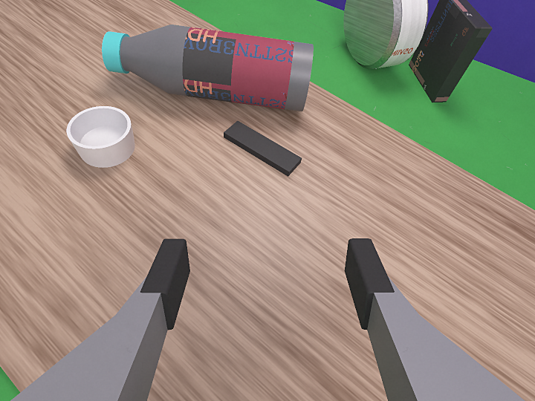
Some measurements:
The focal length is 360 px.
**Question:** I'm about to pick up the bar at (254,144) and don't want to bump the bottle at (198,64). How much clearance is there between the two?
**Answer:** 1.6 cm

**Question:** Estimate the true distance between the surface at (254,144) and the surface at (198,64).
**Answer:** 7.2 cm

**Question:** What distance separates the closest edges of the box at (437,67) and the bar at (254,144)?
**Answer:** 15.5 cm

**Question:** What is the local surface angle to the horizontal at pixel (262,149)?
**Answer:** 0 deg

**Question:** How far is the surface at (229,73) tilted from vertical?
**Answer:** 28 deg

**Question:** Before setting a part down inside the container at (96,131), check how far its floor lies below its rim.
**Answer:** 1.6 cm

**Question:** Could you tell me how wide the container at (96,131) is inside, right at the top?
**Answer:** 3.7 cm

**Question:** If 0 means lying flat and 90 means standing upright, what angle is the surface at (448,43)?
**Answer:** 90 deg

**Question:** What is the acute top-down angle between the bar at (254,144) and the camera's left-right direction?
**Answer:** 35 deg

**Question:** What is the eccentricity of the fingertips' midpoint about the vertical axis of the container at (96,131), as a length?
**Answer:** 16.1 cm

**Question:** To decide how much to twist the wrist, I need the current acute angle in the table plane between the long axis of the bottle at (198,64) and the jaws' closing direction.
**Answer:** 5 deg

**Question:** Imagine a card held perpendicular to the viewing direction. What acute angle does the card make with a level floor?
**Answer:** 35 deg

